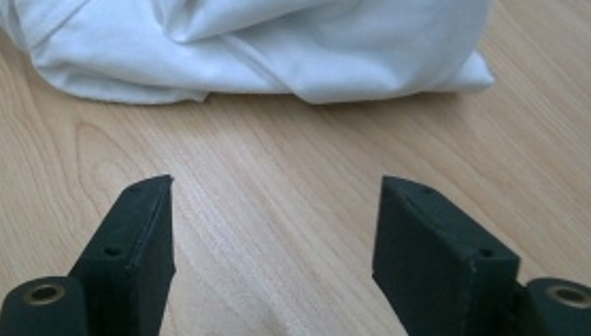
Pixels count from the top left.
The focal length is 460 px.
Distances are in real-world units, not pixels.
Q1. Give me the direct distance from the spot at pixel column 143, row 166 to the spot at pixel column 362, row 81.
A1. 0.093 m.

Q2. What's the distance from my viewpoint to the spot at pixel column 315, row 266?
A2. 0.168 m.

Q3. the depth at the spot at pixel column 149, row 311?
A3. 0.077 m.

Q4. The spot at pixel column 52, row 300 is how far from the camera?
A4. 0.062 m.

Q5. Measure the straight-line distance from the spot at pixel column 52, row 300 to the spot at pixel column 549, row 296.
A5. 0.071 m.

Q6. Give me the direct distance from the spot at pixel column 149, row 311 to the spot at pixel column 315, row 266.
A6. 0.097 m.

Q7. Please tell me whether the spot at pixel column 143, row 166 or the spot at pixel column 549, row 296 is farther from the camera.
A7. The spot at pixel column 143, row 166.

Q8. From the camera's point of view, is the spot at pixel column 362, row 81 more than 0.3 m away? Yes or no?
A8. No.

